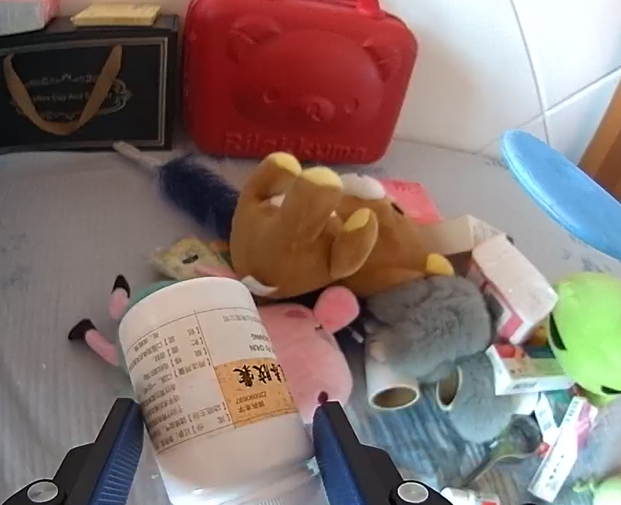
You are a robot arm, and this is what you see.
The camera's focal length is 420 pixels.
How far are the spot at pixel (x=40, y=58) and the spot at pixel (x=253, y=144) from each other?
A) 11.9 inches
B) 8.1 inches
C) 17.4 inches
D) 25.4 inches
A) 11.9 inches
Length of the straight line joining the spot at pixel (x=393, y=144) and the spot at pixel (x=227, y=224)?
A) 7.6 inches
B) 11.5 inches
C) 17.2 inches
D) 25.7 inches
C) 17.2 inches
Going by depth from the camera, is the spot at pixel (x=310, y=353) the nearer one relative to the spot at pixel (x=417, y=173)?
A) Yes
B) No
A) Yes
